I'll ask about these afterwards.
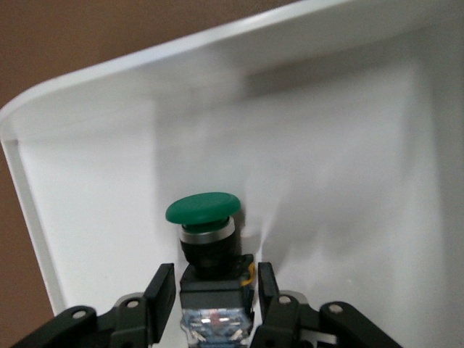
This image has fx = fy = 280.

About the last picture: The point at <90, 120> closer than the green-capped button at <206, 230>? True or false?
False.

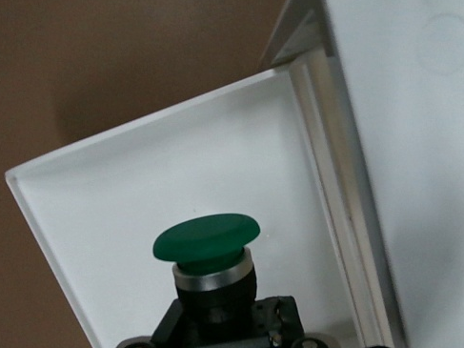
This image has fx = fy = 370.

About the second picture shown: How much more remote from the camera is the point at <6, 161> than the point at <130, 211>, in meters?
0.068 m.

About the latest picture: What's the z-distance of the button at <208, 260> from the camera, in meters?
0.124 m.

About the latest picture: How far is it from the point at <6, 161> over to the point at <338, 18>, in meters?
0.390 m.

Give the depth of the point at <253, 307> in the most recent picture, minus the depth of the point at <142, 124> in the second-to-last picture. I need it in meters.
-0.026 m.

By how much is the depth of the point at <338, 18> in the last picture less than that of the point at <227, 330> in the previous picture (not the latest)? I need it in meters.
0.037 m.

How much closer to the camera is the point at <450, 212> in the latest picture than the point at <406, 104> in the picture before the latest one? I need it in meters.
0.020 m.

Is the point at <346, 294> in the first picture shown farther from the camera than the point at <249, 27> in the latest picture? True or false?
False.

